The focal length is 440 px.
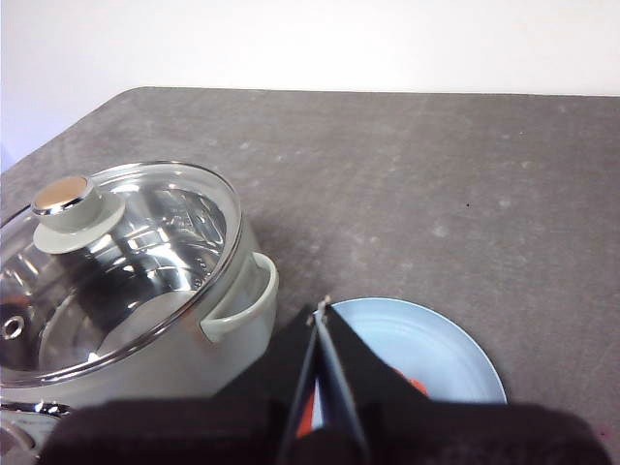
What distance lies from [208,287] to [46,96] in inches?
43.71

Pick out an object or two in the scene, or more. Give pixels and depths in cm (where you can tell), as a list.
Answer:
- blue plate [436,339]: 38.7 cm
- lidded steamer [125,292]: 45.8 cm
- pumpkin [415,387]

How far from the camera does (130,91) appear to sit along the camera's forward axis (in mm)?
1001

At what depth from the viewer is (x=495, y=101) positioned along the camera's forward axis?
0.687 metres

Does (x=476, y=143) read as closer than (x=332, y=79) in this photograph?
Yes

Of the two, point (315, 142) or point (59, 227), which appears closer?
point (59, 227)

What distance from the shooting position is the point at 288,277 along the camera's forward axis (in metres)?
0.484

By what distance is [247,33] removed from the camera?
813mm

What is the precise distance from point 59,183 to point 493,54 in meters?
0.625

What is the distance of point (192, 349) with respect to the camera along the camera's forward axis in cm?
30.4

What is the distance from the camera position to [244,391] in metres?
0.081

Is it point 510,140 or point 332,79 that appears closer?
point 510,140

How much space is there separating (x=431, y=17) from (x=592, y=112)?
0.893ft

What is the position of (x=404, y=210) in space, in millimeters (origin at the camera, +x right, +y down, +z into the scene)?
(106, -25, 534)

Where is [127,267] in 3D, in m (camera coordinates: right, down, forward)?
(-0.195, 0.038, 0.450)

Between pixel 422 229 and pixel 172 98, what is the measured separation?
0.662m

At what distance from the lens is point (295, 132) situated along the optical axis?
0.724 metres

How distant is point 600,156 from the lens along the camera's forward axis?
543 mm
